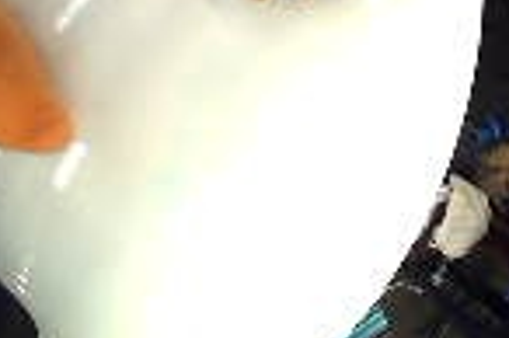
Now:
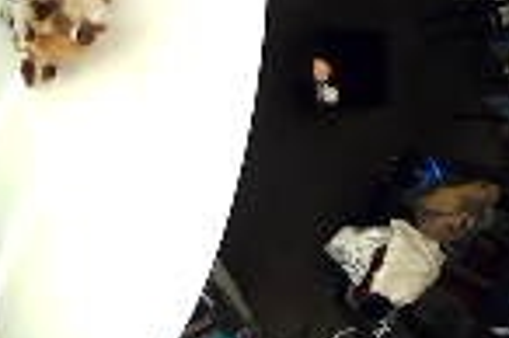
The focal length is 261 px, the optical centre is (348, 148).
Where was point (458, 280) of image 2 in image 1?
[502, 237]
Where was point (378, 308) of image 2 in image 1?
[432, 262]
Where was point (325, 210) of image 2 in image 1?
hidden
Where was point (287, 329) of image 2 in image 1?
hidden
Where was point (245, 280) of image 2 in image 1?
hidden
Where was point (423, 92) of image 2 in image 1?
hidden
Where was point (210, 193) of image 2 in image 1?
[441, 139]
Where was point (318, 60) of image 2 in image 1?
hidden
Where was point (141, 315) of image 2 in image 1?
[347, 284]
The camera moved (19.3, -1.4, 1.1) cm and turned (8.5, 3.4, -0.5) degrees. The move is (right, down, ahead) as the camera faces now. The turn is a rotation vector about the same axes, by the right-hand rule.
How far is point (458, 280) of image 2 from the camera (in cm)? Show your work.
Match in image 1: (502, 237)
Lens distortion: too large to triangulate
Estimated depth ≈ 131.0 cm
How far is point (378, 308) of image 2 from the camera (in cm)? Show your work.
Match in image 1: (432, 262)
Lens distortion: too large to triangulate
Estimated depth ≈ 111.5 cm
